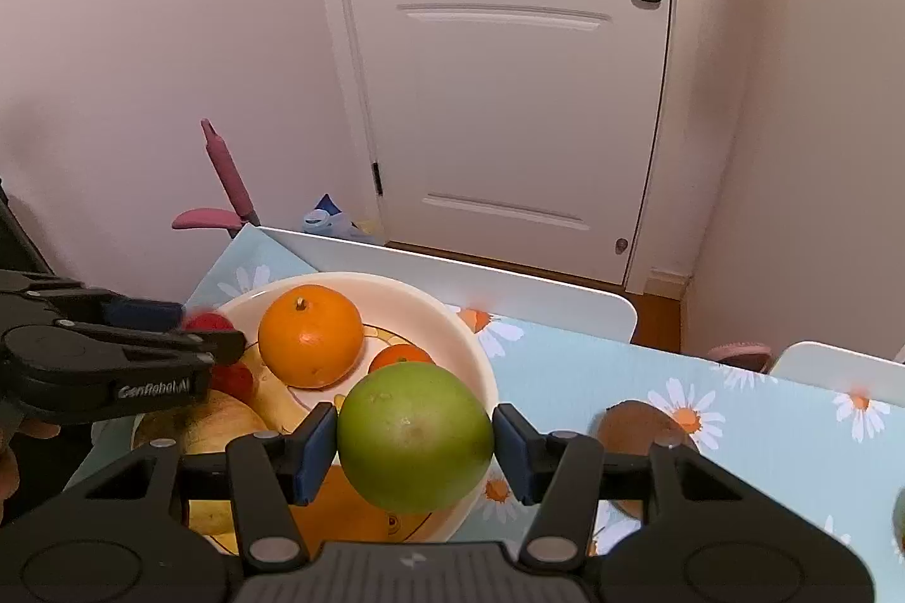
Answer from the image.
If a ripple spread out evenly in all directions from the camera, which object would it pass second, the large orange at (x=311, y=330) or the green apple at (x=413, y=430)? the large orange
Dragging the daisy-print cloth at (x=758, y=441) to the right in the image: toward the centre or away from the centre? away from the centre
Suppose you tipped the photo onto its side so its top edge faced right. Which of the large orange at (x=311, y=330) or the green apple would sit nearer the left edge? the green apple
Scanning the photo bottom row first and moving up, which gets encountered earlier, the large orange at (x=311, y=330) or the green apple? the green apple
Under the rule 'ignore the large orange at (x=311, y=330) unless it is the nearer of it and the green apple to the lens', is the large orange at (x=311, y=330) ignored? yes
